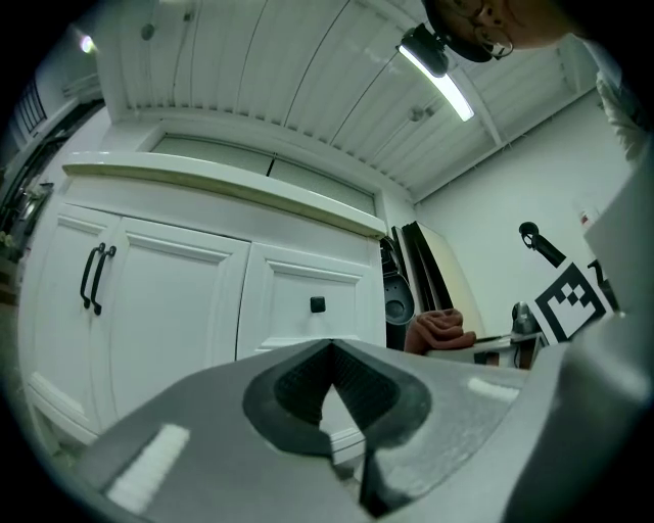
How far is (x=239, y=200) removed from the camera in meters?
0.291

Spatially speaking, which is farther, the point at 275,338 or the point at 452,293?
the point at 452,293

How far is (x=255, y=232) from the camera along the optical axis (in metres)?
0.290

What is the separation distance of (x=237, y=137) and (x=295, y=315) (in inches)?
97.22

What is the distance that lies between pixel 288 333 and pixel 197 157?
2.369 metres

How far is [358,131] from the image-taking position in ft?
5.556

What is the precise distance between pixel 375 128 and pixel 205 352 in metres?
2.531

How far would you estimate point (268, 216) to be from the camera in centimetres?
31.4

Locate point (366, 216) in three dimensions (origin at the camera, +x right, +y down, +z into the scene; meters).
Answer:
(0.107, -0.127, 0.408)

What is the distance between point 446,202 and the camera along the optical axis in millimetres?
2081

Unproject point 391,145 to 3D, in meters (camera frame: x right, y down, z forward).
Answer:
(0.928, -1.680, 1.812)

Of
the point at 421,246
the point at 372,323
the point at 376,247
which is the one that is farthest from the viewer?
the point at 421,246

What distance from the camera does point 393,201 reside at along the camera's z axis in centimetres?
231.7

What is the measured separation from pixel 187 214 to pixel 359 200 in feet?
7.831

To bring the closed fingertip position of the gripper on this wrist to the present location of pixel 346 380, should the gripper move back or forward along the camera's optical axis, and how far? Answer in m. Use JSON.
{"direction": "back", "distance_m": 0.024}

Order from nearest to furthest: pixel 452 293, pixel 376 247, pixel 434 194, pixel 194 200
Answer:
pixel 194 200 → pixel 376 247 → pixel 452 293 → pixel 434 194

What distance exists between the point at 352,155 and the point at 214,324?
2618 mm

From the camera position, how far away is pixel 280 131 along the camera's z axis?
168.1 centimetres

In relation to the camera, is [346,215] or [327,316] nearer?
[327,316]

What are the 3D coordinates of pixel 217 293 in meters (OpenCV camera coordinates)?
(-0.187, 0.054, 0.227)

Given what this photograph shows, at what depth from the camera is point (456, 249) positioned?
1888 mm

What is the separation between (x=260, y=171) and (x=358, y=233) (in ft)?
6.265

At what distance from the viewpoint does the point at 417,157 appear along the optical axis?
6.236 ft

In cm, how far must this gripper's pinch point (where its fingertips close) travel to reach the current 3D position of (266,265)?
21.2

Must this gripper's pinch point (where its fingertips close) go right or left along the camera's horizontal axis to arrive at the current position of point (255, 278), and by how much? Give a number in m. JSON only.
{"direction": "left", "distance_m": 0.137}

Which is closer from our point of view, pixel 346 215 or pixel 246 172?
pixel 246 172

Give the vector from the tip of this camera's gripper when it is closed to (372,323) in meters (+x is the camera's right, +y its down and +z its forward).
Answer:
(0.102, 0.097, 0.244)
